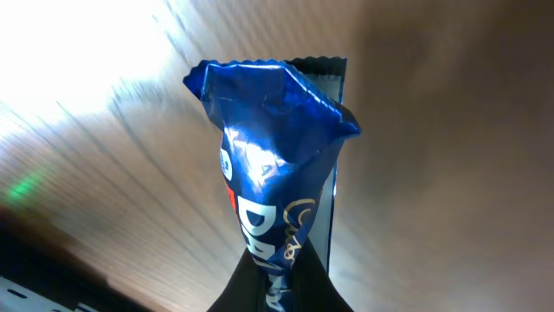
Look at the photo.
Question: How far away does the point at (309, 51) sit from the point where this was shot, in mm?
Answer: 137 mm

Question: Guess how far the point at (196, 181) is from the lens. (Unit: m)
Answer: 0.189 m

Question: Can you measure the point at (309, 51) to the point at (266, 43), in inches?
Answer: 0.8 in

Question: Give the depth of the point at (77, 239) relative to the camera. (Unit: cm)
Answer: 23.2 cm

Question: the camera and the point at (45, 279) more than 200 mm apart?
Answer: yes

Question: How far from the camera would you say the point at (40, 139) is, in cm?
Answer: 17.2 cm

